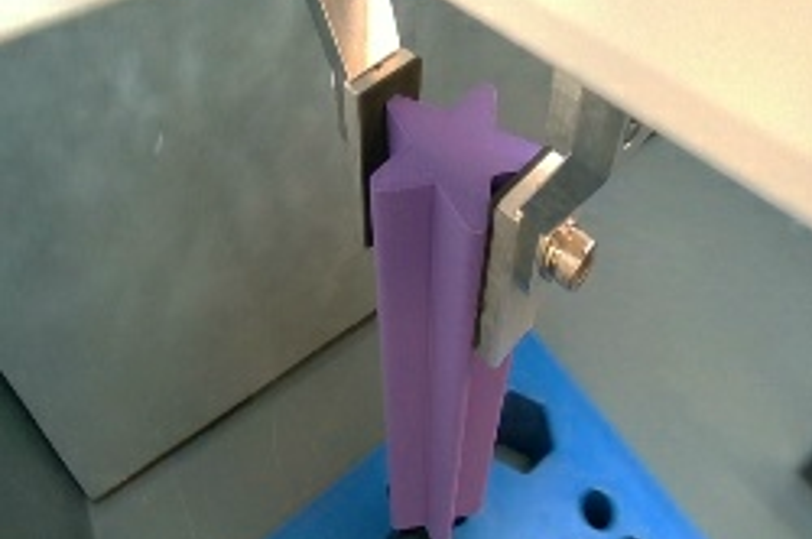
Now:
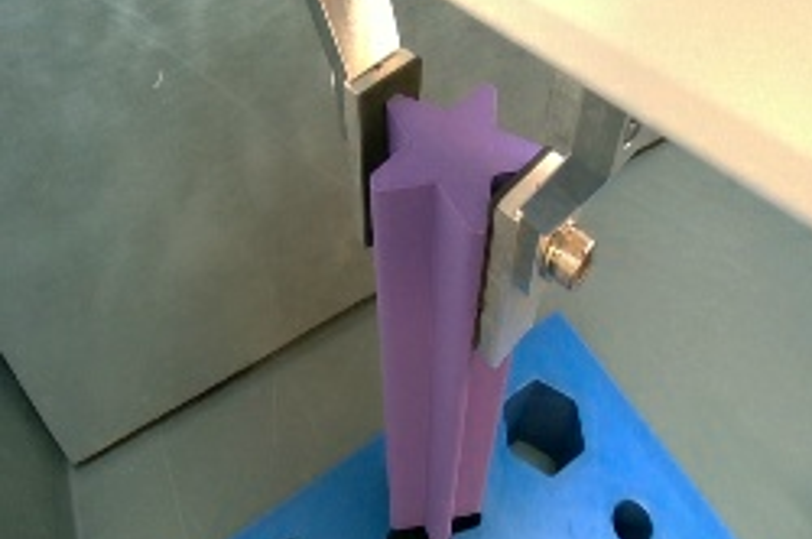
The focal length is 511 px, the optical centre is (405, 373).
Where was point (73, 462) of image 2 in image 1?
[92, 498]
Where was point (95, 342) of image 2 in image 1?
[109, 386]
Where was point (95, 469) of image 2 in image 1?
[112, 502]
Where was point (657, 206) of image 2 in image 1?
[614, 219]
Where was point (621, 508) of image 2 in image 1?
[588, 497]
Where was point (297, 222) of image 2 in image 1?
[288, 261]
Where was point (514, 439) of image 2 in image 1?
[497, 442]
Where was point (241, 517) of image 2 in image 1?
[251, 535]
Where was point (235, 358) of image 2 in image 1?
[237, 390]
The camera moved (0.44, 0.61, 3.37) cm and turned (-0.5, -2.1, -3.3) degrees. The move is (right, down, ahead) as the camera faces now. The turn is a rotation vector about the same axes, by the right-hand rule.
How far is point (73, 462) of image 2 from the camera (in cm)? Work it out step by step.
In image 1: (92, 498)
Lens distortion: small, but non-square pixels can throw off triangulation
Estimated depth: about 30.1 cm
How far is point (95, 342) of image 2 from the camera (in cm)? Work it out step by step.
In image 1: (109, 386)
Lens distortion: small
With the camera's turn undone = (109, 386) rotated by (0.5, 2.1, 3.3) degrees = (133, 365)
Parallax in x = 133 - 95 = 38 px
Pixels from centre = 133 - 405 = -272 px
Depth = (focal length * move right - pixels from centre * move ahead) / parallax = (511 * 0.44 - (-272) * 3.37) / 38 = (224.84 - (-916.64)) / 38 = 1141.48 / 38 = 30.0 cm
